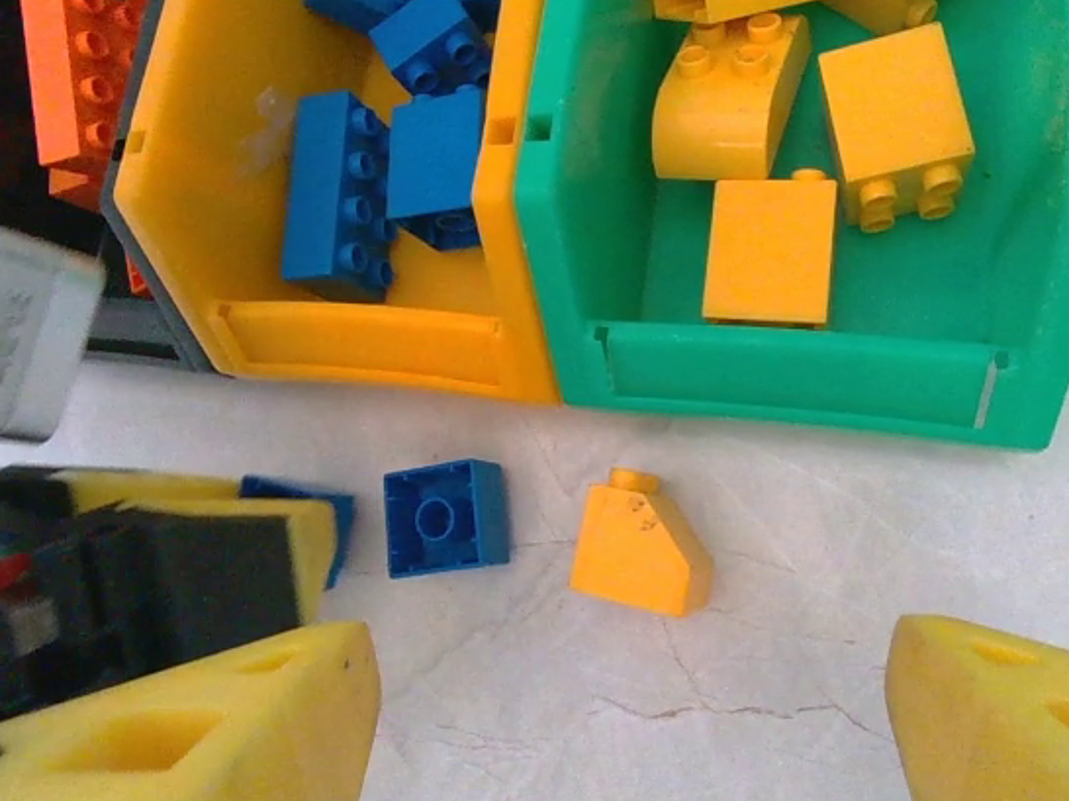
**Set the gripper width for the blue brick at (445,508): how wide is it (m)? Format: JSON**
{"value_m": 0.036}

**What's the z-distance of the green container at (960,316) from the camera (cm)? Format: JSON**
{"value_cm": 21.1}

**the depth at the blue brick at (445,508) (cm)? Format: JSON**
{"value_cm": 23.5}

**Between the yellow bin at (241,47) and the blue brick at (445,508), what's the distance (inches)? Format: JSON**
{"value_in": 6.1}

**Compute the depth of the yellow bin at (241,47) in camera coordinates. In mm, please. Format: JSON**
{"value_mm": 234}

